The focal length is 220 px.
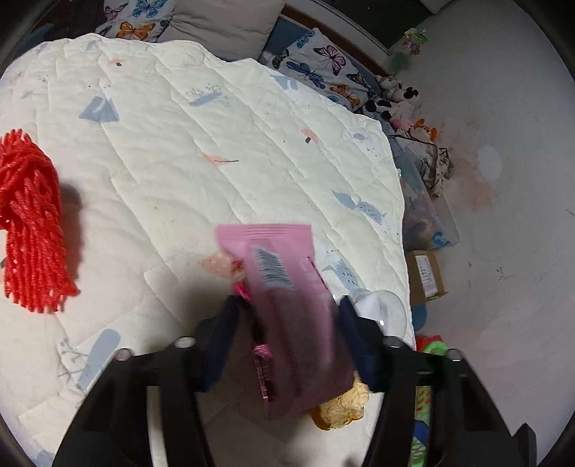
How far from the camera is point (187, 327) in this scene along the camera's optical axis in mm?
111

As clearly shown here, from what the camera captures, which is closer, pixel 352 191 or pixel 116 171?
pixel 116 171

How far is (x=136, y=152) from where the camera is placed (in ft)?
0.42

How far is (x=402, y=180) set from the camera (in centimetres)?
85.2

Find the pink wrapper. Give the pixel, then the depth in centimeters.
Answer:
(287,309), 10.4 centimeters

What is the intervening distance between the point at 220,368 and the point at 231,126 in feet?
0.67

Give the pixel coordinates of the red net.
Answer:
(30, 230)

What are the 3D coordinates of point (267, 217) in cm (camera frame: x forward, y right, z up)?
(17.3, -1.5, 2.1)

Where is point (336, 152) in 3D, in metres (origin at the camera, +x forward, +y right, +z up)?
(0.273, 0.066, 0.122)

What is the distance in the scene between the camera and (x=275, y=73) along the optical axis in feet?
0.88

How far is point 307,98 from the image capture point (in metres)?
0.28

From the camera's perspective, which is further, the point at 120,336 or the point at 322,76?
the point at 322,76

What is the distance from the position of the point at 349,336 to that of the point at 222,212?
11.7 cm

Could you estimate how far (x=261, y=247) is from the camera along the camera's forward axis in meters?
0.13

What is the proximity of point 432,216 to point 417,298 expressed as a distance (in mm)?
313

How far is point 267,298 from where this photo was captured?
10.6 cm

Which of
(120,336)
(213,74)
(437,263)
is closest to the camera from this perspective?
(120,336)

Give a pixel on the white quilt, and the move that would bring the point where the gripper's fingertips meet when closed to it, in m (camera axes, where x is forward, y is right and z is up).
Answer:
(201, 151), offset (0.032, -0.071, 0.113)

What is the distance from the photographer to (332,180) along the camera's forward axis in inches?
9.61

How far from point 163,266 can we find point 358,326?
111 millimetres
